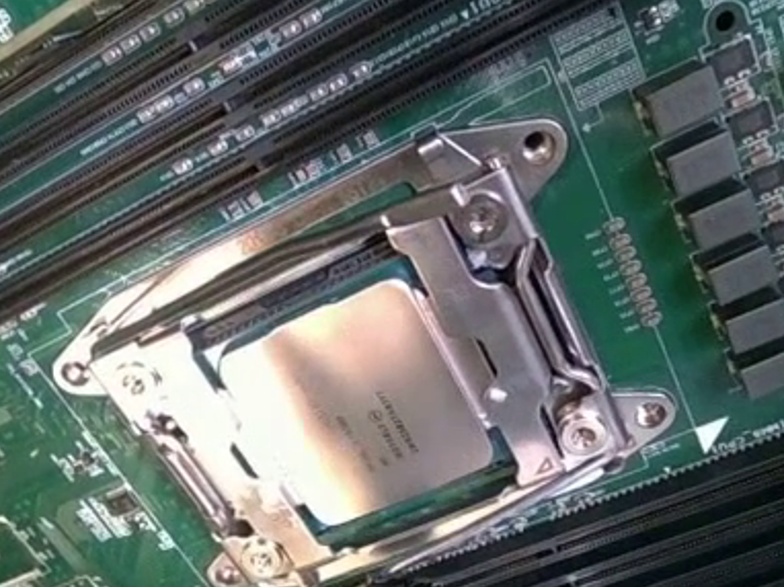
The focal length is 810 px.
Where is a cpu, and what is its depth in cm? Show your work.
Position in the image: (370, 405)
Edge pixels: (252, 455), (453, 365)
Apparent size = √((453 - 252)² + (455 - 365)²) = 220 px
Physical size ≈ 4.2 cm
Distance from the camera = focal length · physical size / apparent size = 810 · 4.2 / 220 = 15.5 cm
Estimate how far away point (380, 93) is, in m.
0.13
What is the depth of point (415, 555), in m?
0.17
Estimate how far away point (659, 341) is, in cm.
14.5
